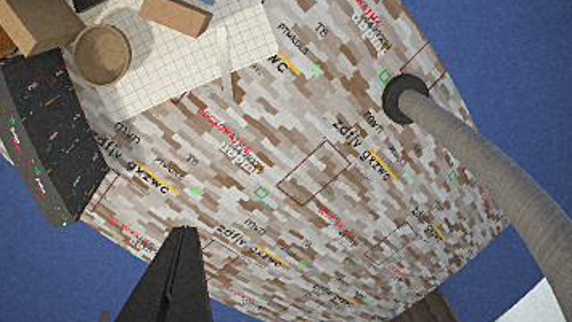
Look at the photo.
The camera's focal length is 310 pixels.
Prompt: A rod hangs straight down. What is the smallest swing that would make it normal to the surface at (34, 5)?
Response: 90 degrees

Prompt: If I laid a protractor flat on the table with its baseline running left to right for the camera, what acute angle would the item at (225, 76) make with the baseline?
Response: 88 degrees

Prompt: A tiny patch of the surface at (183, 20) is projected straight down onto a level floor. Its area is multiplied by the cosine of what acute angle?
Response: 0 degrees

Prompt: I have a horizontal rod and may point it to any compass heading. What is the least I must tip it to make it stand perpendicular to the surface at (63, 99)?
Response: 0 degrees

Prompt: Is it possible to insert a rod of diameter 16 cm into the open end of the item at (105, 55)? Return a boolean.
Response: false

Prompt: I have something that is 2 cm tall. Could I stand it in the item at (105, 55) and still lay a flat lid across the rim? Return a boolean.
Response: true

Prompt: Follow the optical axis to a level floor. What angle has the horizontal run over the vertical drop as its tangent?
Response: 30 degrees

